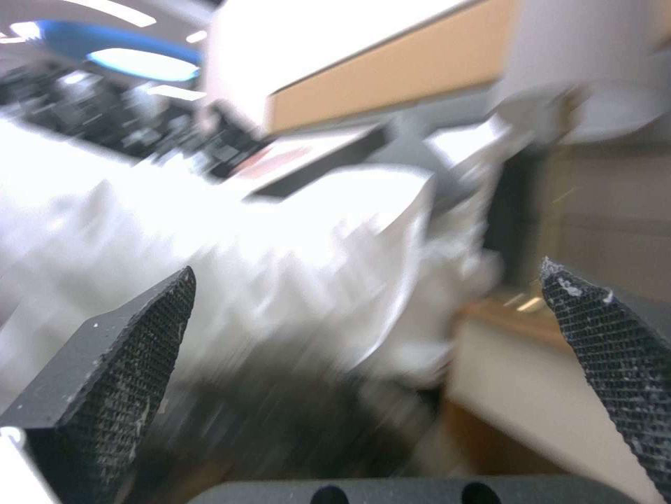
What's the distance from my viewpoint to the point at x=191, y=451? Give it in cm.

47.6 centimetres from the camera.

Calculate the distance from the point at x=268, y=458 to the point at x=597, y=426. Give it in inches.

I'd say 22.7 inches.

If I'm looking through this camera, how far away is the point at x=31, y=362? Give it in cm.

It's 36.6 centimetres away.

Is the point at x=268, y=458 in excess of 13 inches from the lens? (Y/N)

Y

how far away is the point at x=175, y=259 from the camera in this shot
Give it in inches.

Somewhere near 17.5 inches.

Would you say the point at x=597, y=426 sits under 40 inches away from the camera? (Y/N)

Y

